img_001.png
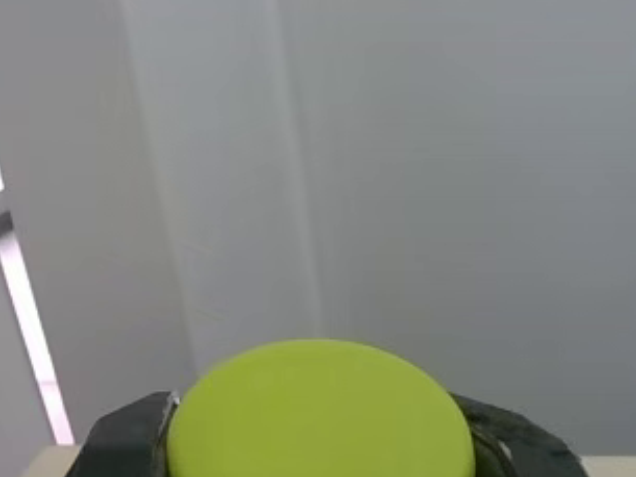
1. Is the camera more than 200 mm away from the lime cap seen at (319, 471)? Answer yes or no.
No.
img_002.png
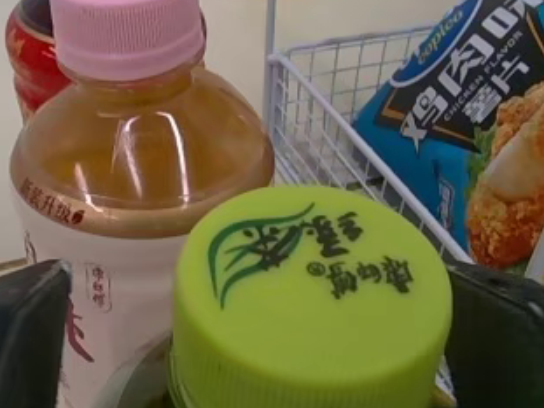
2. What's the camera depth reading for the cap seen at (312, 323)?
69 mm.
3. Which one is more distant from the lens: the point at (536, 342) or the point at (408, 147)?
The point at (408, 147).
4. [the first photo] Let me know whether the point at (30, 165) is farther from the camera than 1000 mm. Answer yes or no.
No.
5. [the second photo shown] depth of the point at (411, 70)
289 mm.
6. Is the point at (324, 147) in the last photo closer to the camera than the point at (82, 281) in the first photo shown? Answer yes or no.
Yes.
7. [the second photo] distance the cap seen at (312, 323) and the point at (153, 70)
76 mm.
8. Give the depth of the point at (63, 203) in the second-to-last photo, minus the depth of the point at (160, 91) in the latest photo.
700 mm.
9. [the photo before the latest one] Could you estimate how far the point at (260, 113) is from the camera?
824 mm.
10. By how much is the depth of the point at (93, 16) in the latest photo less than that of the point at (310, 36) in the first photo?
687 mm.
